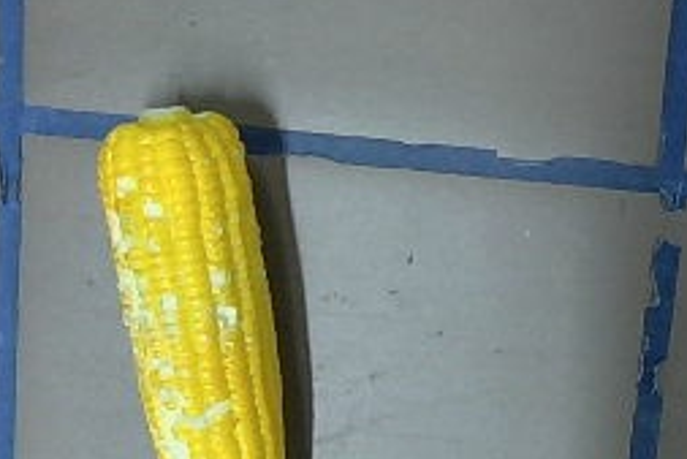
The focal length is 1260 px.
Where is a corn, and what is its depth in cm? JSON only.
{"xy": [172, 180], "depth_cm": 40.2}
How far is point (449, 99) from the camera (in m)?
0.44
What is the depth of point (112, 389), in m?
0.46
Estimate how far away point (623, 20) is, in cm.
43.2
